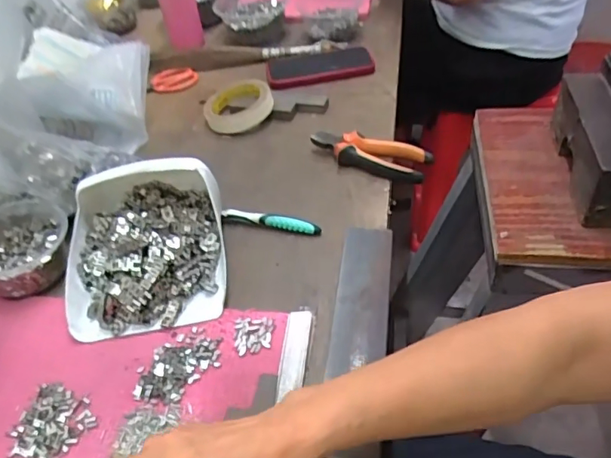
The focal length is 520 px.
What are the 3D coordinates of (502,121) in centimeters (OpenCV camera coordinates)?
(28.5, -15.6, 76.7)

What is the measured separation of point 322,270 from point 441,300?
25.05 inches

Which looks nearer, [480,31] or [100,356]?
[100,356]

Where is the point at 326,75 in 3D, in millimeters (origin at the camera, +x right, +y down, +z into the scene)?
(34, -242, 828)

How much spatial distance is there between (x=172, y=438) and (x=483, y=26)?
1.03 meters

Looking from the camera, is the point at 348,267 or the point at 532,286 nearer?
the point at 348,267

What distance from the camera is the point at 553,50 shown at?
1122 mm

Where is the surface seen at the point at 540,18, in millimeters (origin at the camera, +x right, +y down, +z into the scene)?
(476, -427, 1074)

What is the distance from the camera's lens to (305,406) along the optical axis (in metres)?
0.34

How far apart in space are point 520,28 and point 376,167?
674 millimetres

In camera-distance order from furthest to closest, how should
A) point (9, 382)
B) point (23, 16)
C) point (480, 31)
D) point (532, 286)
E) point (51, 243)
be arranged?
point (480, 31), point (23, 16), point (532, 286), point (51, 243), point (9, 382)

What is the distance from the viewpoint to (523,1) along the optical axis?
1.05 metres

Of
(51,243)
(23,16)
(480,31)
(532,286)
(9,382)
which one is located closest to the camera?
(9,382)

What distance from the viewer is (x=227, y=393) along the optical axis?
0.42 metres

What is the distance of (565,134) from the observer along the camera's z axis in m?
0.66

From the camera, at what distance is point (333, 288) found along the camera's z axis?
1.655 feet

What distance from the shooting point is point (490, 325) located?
369mm

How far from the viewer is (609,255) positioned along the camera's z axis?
21.81 inches

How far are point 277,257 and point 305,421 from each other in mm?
240

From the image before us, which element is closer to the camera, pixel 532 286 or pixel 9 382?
pixel 9 382

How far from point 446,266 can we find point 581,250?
0.44 meters

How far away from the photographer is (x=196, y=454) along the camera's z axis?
12.03 inches

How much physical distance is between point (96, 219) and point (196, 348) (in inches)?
7.32
